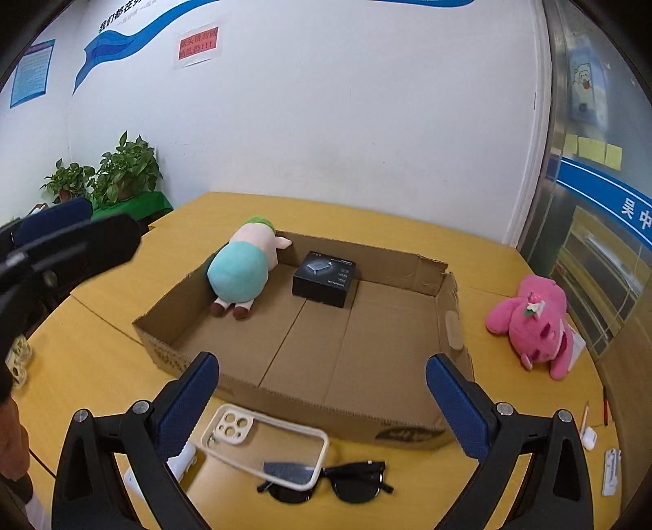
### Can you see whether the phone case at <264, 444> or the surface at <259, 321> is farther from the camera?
surface at <259, 321>

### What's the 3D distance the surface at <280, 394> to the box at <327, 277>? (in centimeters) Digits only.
25.3

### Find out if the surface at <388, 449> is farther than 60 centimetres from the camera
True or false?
False

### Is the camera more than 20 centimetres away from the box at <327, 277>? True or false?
True

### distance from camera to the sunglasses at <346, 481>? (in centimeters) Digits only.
21.0

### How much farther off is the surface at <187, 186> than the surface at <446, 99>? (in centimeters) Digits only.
43.5

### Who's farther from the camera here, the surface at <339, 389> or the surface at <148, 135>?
surface at <148, 135>

